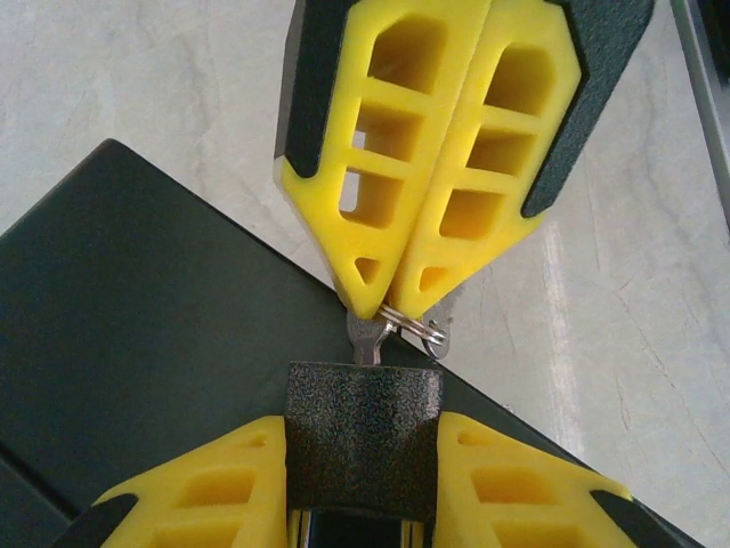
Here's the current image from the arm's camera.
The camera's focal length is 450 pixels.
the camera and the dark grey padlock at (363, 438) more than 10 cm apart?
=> nope
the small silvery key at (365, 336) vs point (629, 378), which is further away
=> point (629, 378)
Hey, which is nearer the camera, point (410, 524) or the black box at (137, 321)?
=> point (410, 524)
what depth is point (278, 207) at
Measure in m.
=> 0.305 m
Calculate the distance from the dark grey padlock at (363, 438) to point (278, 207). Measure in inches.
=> 9.5 in
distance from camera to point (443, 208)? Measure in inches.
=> 3.2 in
